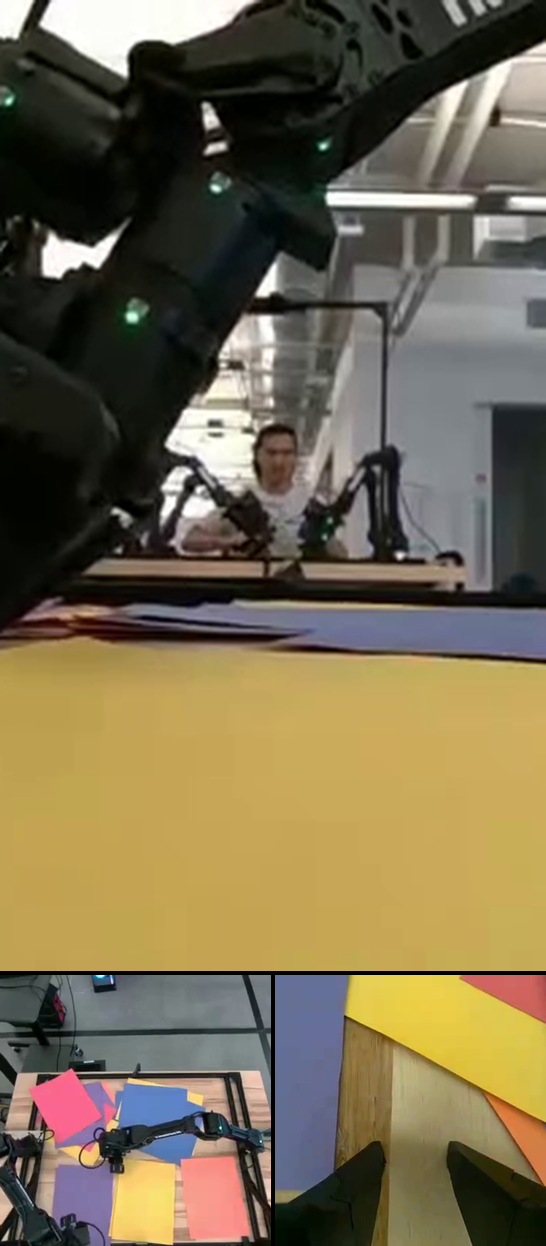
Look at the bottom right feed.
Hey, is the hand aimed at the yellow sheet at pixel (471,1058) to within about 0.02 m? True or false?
false
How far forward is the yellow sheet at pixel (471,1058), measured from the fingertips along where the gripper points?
roughly 0.02 m
